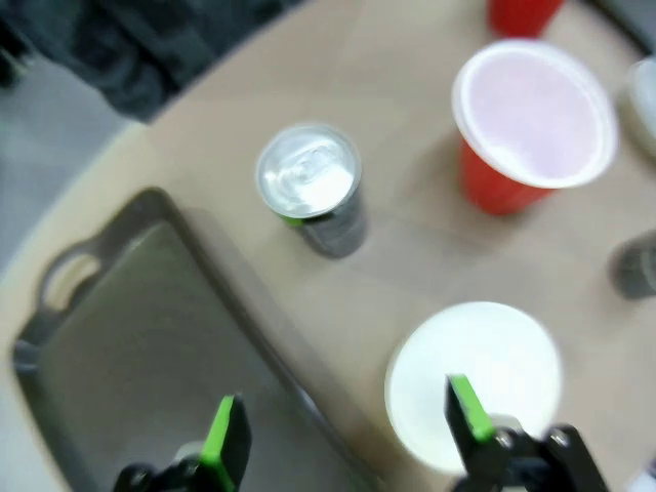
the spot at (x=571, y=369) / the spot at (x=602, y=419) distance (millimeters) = 59
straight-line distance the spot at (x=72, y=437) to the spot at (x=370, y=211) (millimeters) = 375
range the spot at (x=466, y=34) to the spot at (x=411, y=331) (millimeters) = 287
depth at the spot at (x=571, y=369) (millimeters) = 238
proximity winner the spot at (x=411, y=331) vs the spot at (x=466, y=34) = spot at (x=411, y=331)
